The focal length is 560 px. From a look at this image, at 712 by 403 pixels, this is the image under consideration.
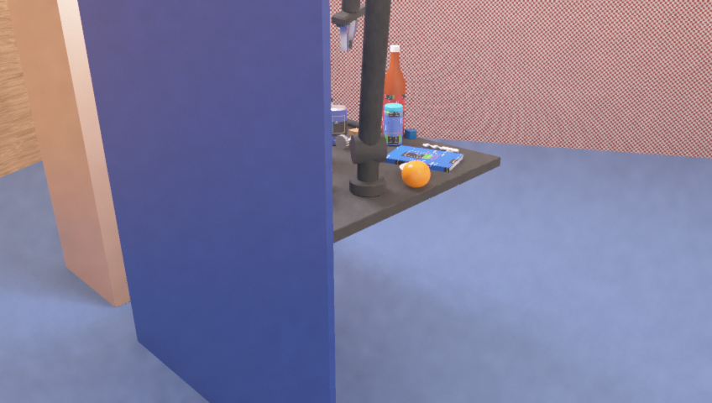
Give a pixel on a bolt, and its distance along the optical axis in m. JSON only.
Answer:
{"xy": [342, 142], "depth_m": 1.768}

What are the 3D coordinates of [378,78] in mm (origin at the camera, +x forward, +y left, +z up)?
(1280, -50, 279)

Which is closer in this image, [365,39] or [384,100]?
[365,39]

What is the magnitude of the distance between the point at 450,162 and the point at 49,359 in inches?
64.43

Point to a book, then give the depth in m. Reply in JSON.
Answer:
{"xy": [426, 155], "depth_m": 1.684}

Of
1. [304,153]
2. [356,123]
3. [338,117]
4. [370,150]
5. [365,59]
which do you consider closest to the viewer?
[304,153]

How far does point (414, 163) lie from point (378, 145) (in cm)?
12.7

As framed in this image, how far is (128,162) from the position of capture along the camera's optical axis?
1.78 metres

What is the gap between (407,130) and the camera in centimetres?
189.0

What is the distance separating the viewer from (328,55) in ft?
3.52

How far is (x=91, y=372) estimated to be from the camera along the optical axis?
2.02 meters

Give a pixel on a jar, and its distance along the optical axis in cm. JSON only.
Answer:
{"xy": [393, 124], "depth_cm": 178.7}

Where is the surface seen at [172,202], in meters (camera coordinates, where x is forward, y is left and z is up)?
(1.656, 0.539, -0.004)

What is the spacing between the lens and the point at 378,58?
4.109 ft

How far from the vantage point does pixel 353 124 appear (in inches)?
79.12

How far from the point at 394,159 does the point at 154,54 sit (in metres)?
0.72

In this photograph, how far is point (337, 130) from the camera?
5.905ft

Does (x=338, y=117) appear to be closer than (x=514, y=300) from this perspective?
Yes

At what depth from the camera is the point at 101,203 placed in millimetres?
2234

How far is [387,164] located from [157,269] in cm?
84.6
